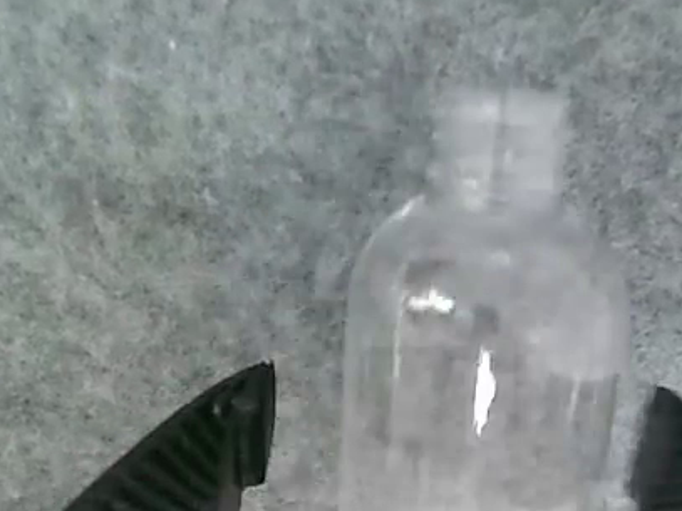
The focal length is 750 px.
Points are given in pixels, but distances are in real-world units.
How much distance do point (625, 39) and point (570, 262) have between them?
0.04 metres

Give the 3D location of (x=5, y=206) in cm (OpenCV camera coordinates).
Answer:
(-5.3, -0.8, 12.3)

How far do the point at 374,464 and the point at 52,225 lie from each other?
0.223 ft

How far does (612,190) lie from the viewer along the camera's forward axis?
13.0cm

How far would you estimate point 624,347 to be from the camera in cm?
13.9

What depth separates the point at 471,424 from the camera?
0.13 meters

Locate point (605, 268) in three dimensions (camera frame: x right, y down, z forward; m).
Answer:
(0.047, 0.002, 0.133)

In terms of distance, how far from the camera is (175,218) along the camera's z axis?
0.13 metres

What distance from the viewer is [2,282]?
0.13 metres

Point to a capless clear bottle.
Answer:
[483, 369]

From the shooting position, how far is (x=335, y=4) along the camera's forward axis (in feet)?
0.38

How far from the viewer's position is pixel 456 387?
0.420 feet

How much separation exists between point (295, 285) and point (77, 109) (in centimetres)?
4.5

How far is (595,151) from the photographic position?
128 mm

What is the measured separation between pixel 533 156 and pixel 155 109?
6.1cm
